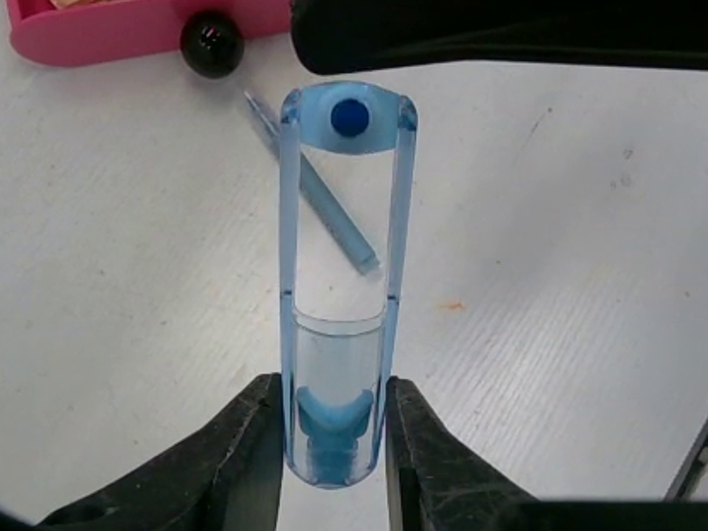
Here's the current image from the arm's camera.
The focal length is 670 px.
From the lens, the spot at pixel column 645, row 444 is about 13.0 inches away.
Between the spot at pixel column 249, row 417 and the spot at pixel column 162, row 23, the object deeper in the scene is the spot at pixel column 162, row 23.
Along the camera's viewing axis, the spot at pixel column 596, row 455 is 12.8 inches out.
